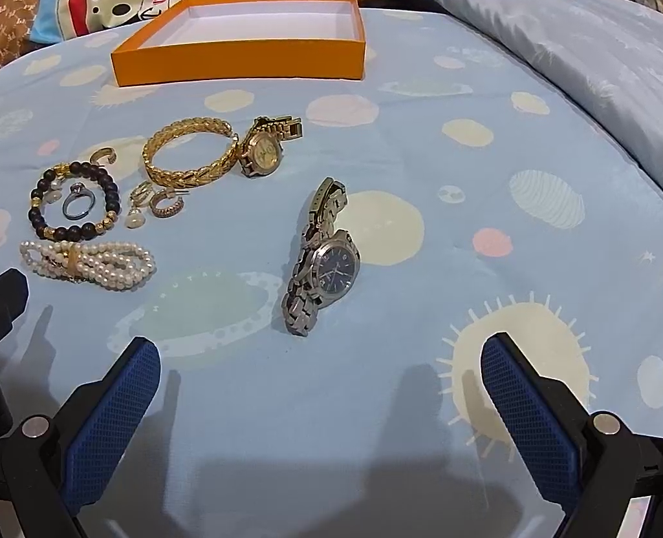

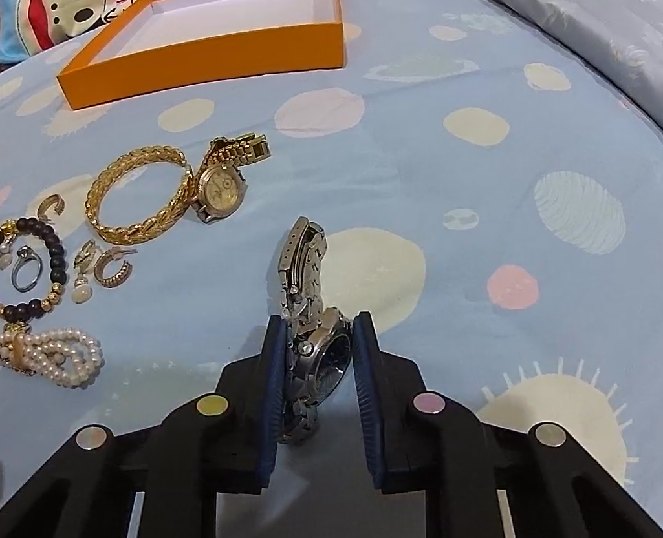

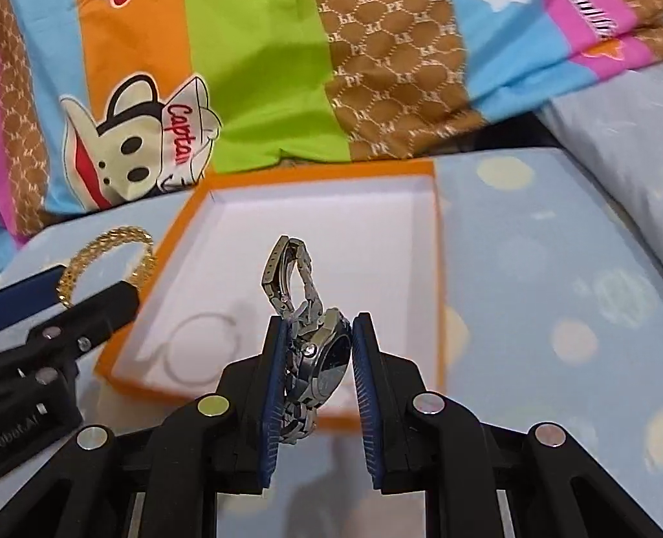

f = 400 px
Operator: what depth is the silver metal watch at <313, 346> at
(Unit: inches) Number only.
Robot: 4.3
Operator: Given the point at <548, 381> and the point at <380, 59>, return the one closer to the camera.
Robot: point at <548, 381>
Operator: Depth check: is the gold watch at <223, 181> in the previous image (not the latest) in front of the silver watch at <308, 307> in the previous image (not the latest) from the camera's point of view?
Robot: no
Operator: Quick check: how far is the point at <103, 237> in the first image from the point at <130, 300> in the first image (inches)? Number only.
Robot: 1.8
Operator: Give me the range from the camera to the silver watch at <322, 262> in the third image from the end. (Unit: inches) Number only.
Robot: 5.8
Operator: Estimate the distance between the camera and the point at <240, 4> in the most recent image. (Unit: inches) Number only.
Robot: 13.7
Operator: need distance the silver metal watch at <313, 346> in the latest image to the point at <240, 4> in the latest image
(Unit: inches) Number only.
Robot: 15.4
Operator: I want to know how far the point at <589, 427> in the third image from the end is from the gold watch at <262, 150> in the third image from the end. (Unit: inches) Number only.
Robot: 7.3
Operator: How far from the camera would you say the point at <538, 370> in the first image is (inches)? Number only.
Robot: 5.3
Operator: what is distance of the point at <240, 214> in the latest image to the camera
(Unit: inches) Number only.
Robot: 13.6
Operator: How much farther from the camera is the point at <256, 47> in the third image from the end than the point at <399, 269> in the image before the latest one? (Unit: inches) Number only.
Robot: 4.5
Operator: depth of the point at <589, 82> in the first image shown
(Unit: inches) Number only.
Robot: 10.1
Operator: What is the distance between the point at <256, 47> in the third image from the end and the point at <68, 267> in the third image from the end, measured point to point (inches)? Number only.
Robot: 8.1
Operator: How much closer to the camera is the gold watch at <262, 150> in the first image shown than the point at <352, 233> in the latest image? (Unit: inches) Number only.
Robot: 4.1
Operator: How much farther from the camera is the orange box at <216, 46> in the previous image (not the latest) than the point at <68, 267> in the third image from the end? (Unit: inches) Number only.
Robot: 2.4
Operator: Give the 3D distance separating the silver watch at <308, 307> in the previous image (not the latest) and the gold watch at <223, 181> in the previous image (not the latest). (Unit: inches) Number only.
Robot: 2.8
